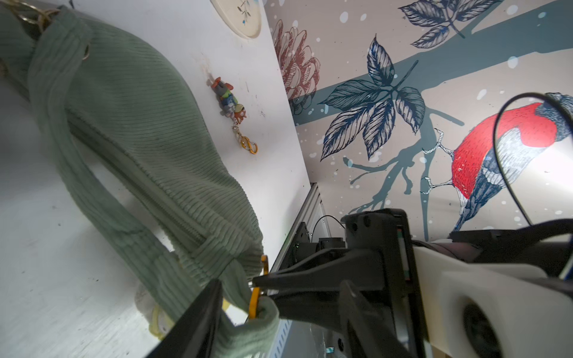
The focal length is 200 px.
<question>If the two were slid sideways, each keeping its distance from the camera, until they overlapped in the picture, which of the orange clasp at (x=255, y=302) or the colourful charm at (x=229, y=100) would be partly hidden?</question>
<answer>the colourful charm</answer>
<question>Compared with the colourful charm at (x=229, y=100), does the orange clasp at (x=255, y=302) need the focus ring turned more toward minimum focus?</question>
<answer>yes</answer>
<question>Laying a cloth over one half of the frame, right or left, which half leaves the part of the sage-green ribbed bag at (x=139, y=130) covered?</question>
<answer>left</answer>
